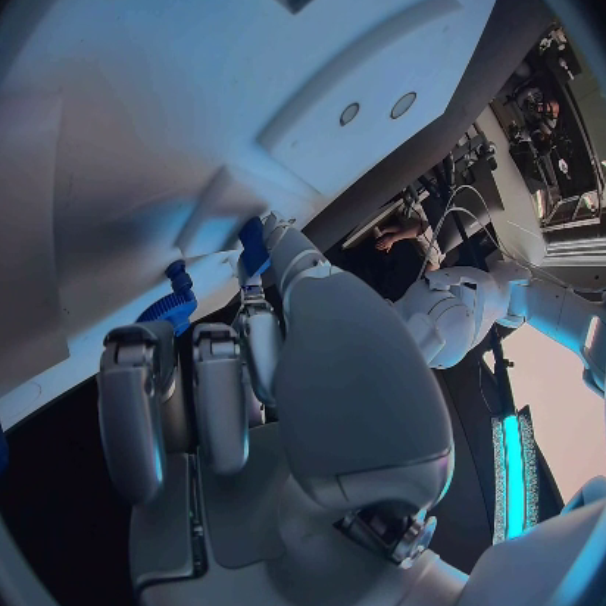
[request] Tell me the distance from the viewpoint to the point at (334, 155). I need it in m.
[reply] Depth: 0.117 meters.
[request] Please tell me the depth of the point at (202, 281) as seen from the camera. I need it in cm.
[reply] Its depth is about 17.3 centimeters.
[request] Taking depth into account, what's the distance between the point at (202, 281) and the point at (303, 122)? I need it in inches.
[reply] It's about 5.7 inches.
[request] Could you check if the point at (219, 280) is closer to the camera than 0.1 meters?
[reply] no
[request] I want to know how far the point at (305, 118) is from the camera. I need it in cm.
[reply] It's roughly 7.3 centimeters from the lens.
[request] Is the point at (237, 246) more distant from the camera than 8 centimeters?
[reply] yes
